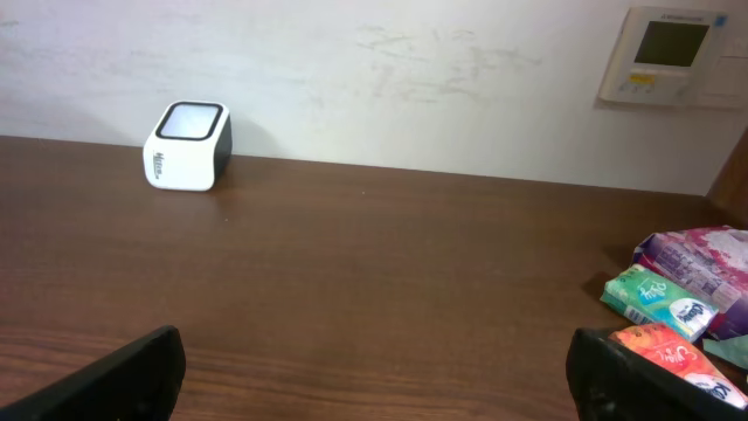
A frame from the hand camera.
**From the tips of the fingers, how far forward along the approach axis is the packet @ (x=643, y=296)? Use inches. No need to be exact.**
9 inches

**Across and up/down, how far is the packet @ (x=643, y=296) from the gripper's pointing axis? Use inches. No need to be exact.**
Right 10 inches, down 6 inches

